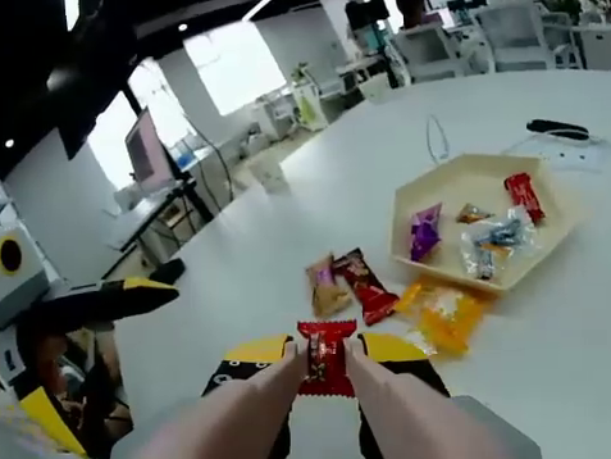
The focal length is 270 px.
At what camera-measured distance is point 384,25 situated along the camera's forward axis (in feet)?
9.773

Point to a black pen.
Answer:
(556, 128)

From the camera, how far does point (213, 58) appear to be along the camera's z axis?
417.8 cm

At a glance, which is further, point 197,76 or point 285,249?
point 197,76

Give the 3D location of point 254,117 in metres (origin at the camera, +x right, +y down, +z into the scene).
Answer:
(-0.982, -2.065, 4.684)

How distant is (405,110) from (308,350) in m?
0.708

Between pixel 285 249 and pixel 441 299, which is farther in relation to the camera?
pixel 285 249

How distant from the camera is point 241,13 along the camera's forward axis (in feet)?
13.683

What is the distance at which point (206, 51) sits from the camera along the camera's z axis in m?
4.072

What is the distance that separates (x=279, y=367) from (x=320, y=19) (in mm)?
7321

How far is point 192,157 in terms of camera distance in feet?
7.274

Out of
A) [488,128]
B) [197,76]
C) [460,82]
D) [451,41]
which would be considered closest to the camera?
[488,128]

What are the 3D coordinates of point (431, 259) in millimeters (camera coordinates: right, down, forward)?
(125, 32, 250)

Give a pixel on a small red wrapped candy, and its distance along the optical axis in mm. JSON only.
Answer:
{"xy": [324, 355], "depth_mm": 118}

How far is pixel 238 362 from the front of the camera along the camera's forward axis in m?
0.079

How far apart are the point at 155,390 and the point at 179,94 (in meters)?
4.938

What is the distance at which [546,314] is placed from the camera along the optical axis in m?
0.142

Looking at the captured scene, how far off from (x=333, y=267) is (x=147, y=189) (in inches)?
31.71

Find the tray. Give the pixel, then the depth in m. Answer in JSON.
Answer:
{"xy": [456, 177], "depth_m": 0.312}

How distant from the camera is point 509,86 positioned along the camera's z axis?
485mm
